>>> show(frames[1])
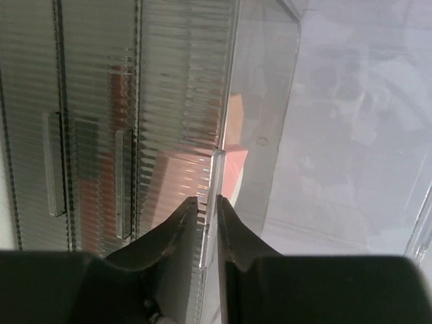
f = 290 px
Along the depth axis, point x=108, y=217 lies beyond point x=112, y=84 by 2.9 cm.
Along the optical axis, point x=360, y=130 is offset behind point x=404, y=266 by 28.7 cm.
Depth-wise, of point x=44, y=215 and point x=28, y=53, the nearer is point x=28, y=53.
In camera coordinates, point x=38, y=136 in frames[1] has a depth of 18.0 cm.
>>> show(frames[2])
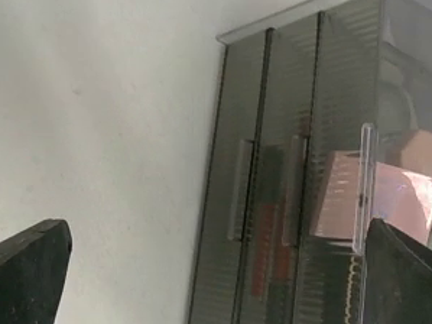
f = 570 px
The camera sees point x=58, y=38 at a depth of 37.1 cm.
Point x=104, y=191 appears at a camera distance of 38.2 cm.
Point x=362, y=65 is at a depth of 32.3 cm.
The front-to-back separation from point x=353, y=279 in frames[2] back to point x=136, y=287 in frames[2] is 9.1 cm.
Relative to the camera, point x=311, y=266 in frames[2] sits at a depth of 32.5 cm.
